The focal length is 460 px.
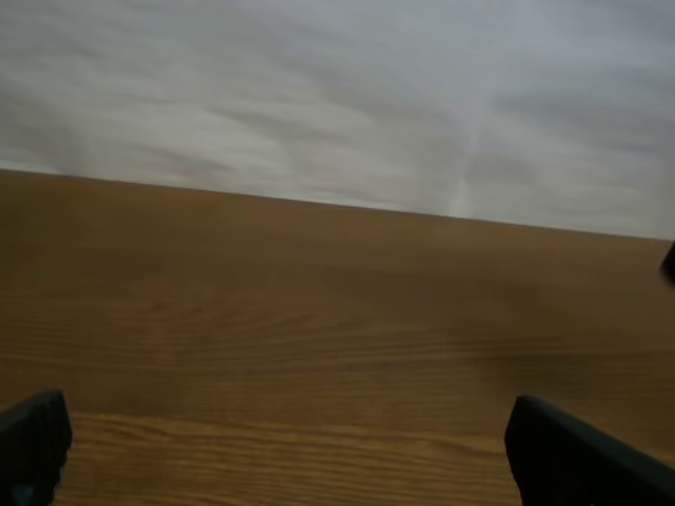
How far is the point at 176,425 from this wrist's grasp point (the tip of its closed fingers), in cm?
22.4

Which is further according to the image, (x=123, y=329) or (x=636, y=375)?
(x=636, y=375)

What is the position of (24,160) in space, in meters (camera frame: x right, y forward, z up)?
(-0.410, 0.550, 0.121)

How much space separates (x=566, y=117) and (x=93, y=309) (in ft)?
1.981

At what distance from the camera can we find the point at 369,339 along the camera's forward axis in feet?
1.311

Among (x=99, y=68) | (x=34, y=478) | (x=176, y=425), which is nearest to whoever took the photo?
(x=34, y=478)

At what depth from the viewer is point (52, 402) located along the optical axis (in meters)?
0.088

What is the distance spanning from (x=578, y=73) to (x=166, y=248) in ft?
1.764

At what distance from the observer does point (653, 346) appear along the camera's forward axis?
473 millimetres

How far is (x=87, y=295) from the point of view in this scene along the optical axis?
37.4cm

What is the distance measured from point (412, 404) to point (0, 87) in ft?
1.900

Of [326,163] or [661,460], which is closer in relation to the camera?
[661,460]

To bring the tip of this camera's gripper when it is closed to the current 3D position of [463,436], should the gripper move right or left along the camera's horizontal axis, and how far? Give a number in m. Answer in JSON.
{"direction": "right", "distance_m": 0.098}

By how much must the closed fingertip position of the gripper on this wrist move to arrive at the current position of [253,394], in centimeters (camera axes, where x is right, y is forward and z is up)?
(-4.9, 22.5, -6.5)

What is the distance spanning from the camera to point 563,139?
0.639 m

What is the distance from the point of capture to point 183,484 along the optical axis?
0.253m

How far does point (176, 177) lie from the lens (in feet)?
1.940

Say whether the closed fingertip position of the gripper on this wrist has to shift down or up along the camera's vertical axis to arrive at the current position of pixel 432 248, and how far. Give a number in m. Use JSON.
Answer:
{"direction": "up", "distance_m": 0.042}

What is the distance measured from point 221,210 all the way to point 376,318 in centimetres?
25.5

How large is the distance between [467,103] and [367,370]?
390 mm

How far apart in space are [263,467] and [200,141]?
42.7cm

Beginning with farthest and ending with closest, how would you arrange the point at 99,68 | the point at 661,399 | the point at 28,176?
the point at 28,176
the point at 99,68
the point at 661,399

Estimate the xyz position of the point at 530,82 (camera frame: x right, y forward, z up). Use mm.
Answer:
(237, 595, 212)

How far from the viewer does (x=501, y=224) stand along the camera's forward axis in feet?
2.240

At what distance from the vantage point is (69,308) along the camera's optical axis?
0.355 metres

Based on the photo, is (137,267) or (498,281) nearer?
(137,267)

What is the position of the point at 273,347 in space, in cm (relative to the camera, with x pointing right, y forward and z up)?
(-5.3, 36.6, -7.7)
